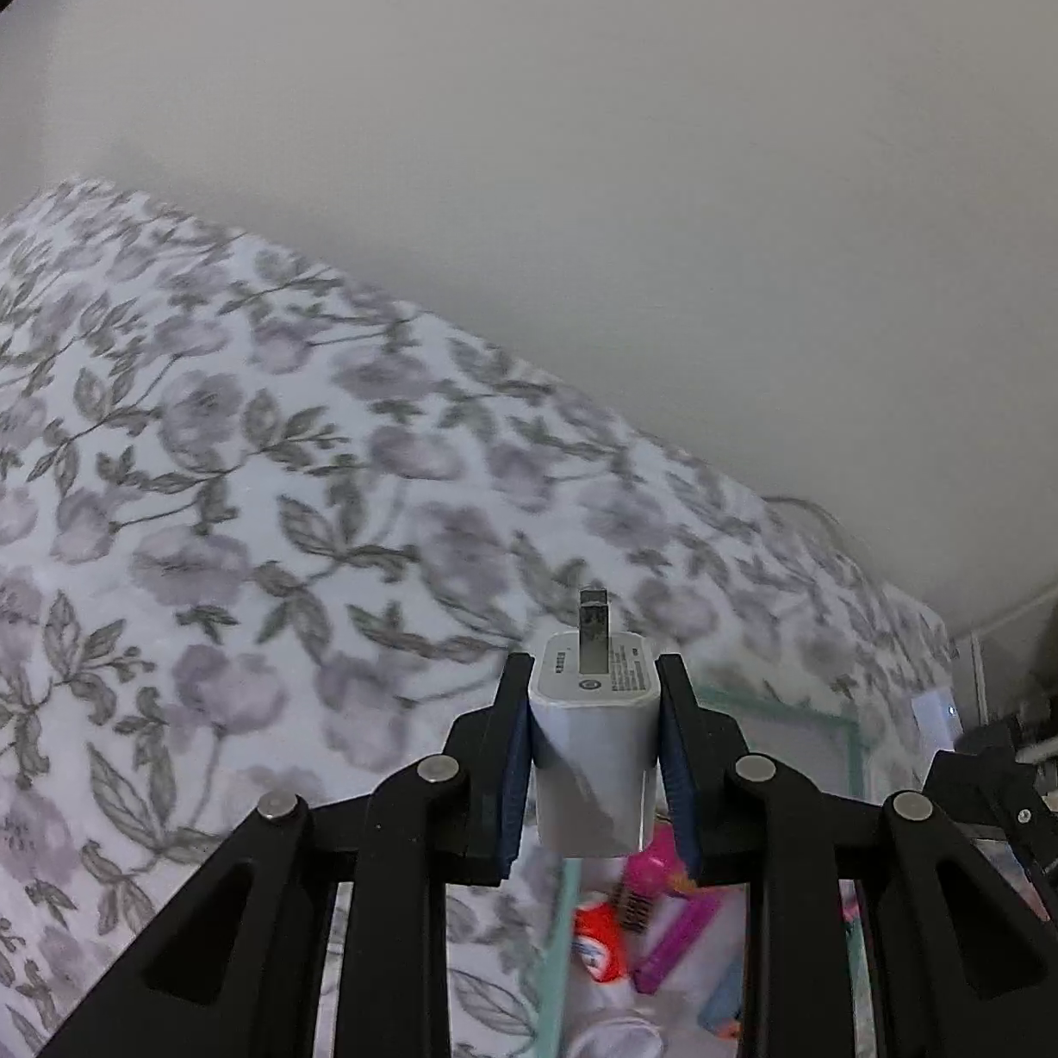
Which object has the greater depth, the grey floral blanket near 234,519 or the white charger near 593,698?

grey floral blanket

How wide is the white charger near 593,698 from the gripper's point of view in cm? Digits only.

2.5

